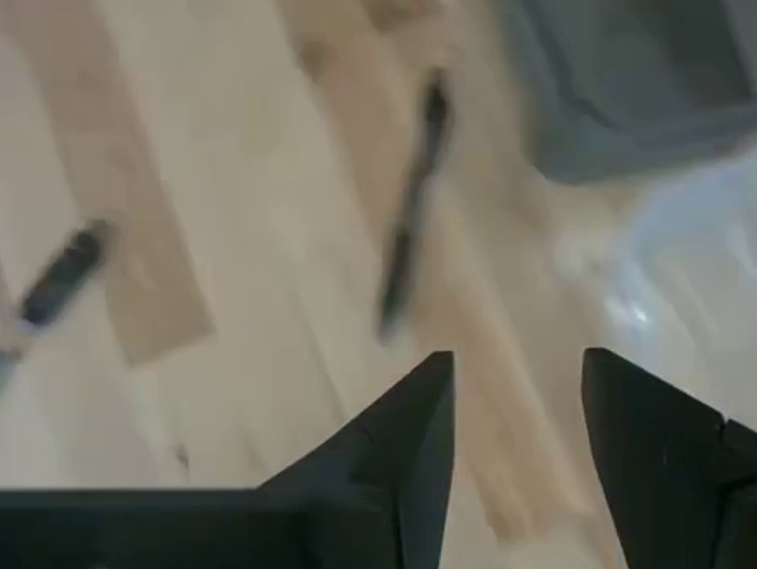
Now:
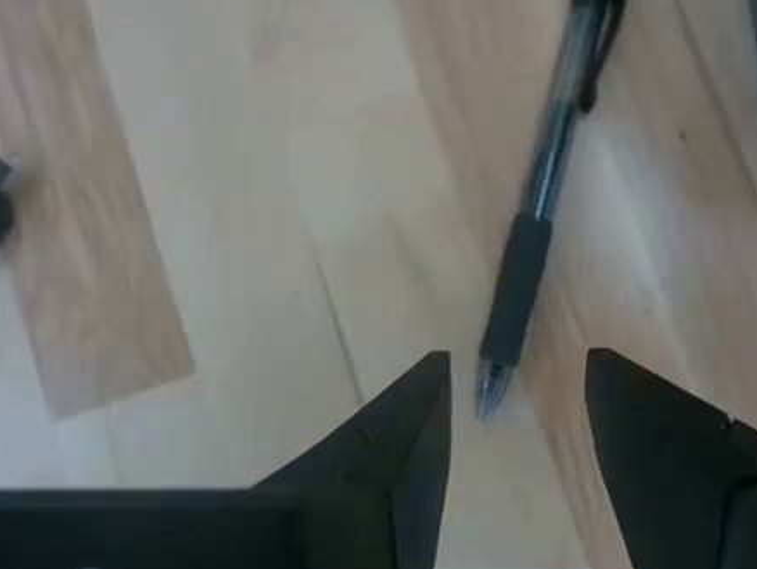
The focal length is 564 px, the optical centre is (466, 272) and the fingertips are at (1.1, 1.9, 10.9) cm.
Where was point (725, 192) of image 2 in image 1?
[511, 209]
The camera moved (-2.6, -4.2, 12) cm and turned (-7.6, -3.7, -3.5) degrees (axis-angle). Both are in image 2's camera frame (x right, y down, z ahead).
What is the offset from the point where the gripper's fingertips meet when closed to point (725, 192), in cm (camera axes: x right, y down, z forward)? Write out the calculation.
Match in image 1: (511, 209)
Lens distortion: small
With the camera's turn undone = (511, 209) rotated by (7.6, 3.7, 3.5) degrees = (556, 135)
Parallax in x = 556 − 725 = -169 px
Pixels from centre = 556 − 466 = 90 px
Depth = (focal length × move right − pixels from centre × move ahead) / parallax = (564 × (-2.6) − 90 × 12) / (-169) = (-1466.4 − 1080) / (-169) = -2546.4 / (-169) = 15.1 cm
Right of the camera = (x − centre x) × depth / focal length = (725 − 466) × 15.1 / 564 = 6.9 cm
Down from the camera = (y − centre y) × depth / focal length = (192 − 272) × 15.1 / 564 = -2.1 cm
From the fingertips = (right, down, depth) − fingertips = (6.9, -2.1, 15.1) − (1.1, 1.9, 10.9) = (5.8, -4.0, 4.2) cm
Would the fingertips close on that exact spot? no
